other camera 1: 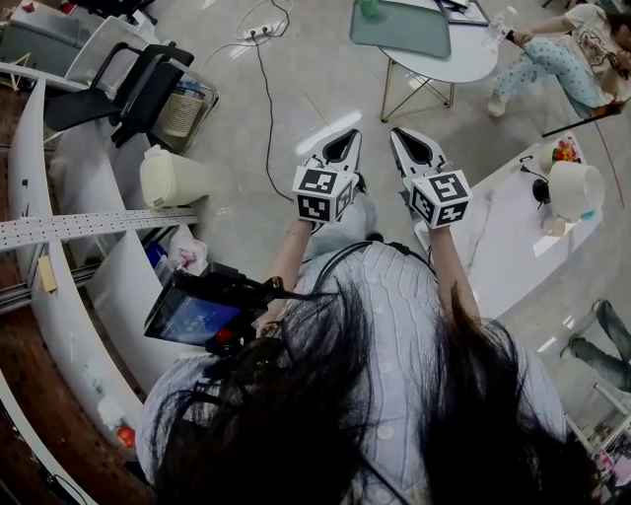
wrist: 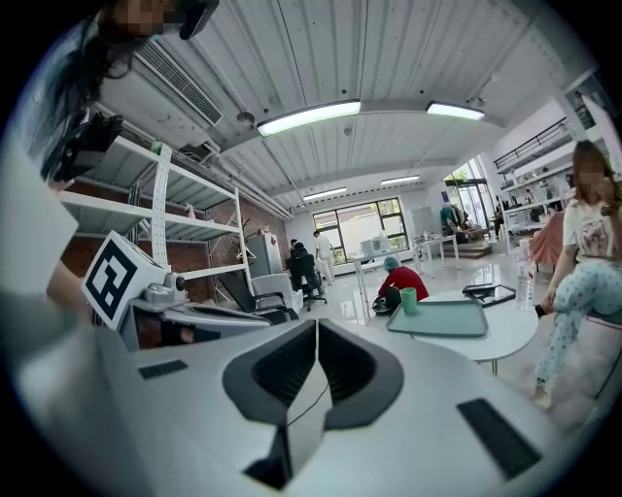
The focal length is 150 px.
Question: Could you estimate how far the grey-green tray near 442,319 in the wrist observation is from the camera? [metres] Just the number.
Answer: 0.39

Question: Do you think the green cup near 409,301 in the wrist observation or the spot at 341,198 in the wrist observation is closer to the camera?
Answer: green cup near 409,301 in the wrist observation

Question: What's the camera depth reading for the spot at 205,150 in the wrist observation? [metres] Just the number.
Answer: 1.44

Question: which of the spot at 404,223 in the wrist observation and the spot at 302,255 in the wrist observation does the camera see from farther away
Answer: spot at 404,223 in the wrist observation

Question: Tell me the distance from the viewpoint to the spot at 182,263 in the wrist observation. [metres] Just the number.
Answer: 1.35

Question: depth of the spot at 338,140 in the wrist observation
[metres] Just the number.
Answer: 2.25

